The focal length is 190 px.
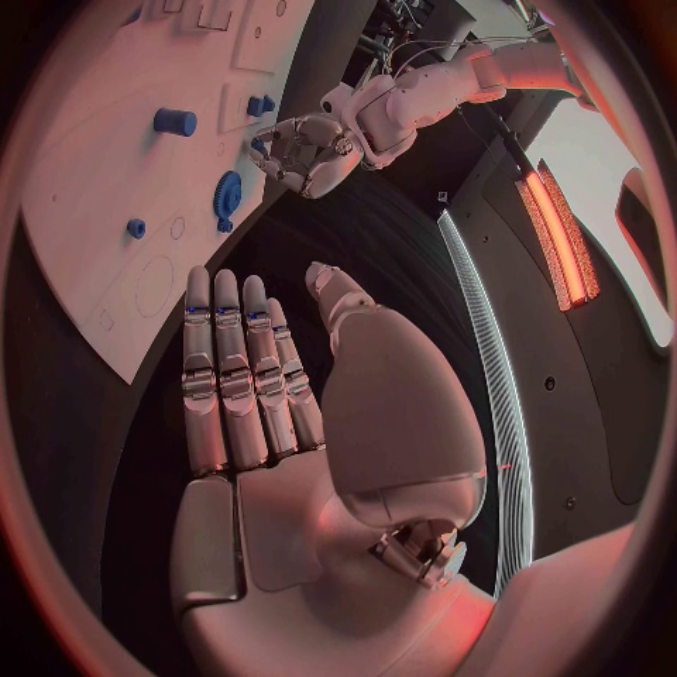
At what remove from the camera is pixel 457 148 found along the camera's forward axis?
201.9 centimetres

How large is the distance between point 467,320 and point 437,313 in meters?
0.717

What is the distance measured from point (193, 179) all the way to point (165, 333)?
186 millimetres

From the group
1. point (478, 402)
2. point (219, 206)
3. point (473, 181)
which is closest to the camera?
point (219, 206)

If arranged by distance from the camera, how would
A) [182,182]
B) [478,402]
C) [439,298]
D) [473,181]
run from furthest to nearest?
1. [473,181]
2. [439,298]
3. [478,402]
4. [182,182]

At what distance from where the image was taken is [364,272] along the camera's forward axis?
1.175m

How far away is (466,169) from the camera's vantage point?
222.4cm

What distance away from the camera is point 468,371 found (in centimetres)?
141.9

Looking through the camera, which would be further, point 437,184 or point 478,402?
point 437,184

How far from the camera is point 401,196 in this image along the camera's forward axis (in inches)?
95.76

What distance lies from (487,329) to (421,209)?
6.623 ft

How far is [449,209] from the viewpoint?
2.640 meters

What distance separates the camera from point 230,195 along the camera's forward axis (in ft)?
0.751

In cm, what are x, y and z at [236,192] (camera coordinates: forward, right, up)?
(23.9, -15.1, 18.1)

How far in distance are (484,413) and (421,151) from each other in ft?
9.713

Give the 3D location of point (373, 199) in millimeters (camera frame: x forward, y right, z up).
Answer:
(1805, 425, 1186)

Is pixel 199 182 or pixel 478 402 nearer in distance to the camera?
pixel 199 182

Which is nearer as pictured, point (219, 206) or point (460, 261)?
point (219, 206)

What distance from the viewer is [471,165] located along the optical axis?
215.1 centimetres

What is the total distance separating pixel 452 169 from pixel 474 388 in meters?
2.825

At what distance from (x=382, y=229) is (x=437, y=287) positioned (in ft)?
2.390

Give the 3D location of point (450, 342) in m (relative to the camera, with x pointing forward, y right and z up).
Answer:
(1.426, 0.993, -0.032)

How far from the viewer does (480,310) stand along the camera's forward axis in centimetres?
178.6
